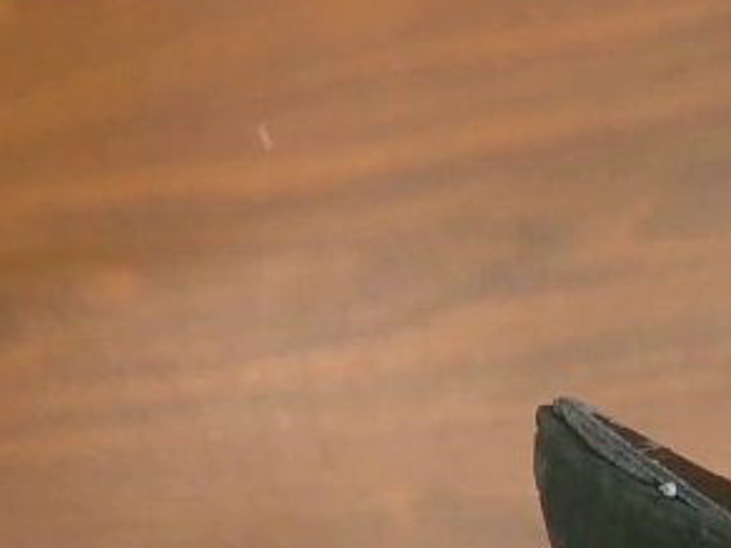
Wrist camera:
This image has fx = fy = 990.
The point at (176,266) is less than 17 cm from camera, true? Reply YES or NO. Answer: NO
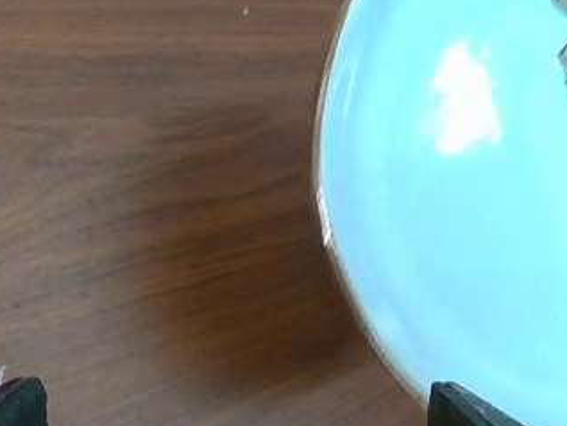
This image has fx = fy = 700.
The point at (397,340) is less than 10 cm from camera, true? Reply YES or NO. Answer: NO
